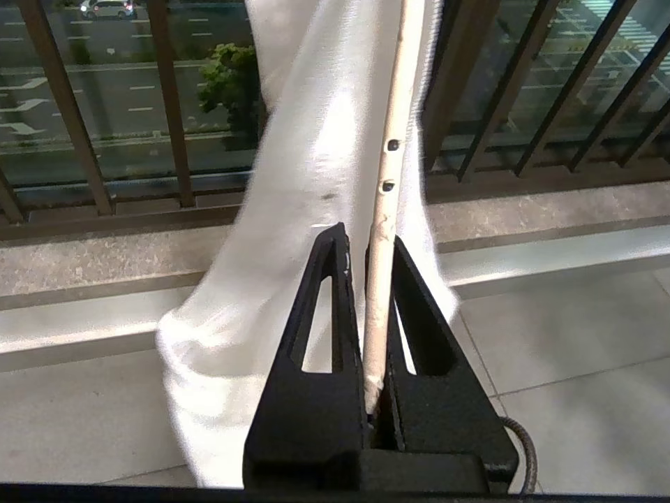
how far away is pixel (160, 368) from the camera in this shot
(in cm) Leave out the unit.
91.9
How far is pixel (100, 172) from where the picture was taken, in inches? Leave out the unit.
26.0
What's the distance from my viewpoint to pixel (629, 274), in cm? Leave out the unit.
124.4
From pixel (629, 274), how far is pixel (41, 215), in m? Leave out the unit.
1.381
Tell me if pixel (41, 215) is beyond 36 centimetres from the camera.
Yes
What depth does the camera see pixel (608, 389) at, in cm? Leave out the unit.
102.3
